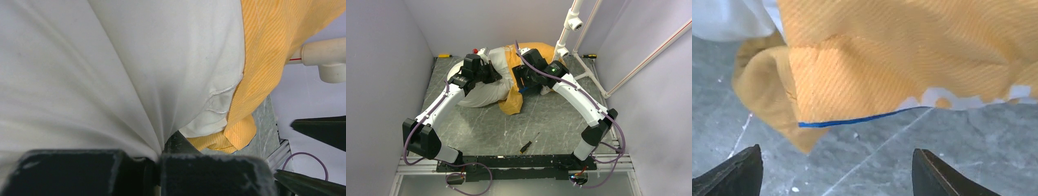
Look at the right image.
Input: So which is further, the surface at (x=840, y=170) or the thin blue hem @ (x=850, y=119)?
Output: surface at (x=840, y=170)
Input: So which is further, the surface at (x=770, y=177) or the surface at (x=964, y=101)?
Output: surface at (x=770, y=177)
Input: how far away is the surface at (x=965, y=136) from the camera in this shot
Answer in meters. Round it. Leave out the unit.
Output: 0.42
Input: So how far is the thin blue hem @ (x=850, y=119) from the surface at (x=965, y=136) (meters)? Round it. Leave out the unit.
Output: 0.27
Input: what's the real distance the surface at (x=981, y=166) to the surface at (x=1017, y=178)
Answer in meters. Round it. Leave out the unit.
Output: 0.04
